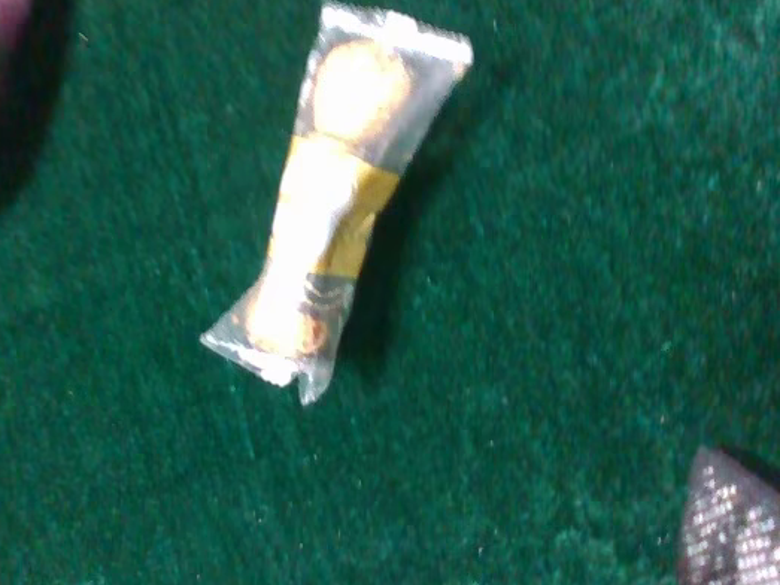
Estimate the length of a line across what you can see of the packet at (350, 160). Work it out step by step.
Physical span ~ 13.9 cm
Edges: (270, 381), (404, 15)
Span in pixels = sqrt((404 - 270)**2 + (381 - 15)**2) = 390 px
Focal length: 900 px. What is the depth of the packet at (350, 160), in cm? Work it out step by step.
Distance = focal length * physical span / span in pixels = 900 * 13.9 / 390 = 32.1 cm
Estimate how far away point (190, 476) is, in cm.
36.7
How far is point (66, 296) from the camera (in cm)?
37.4
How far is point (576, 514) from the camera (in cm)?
33.3
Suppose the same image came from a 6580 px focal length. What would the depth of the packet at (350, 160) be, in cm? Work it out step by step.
Distance = focal length * physical span / span in pixels = 6580 * 13.9 / 390 = 234.5 cm
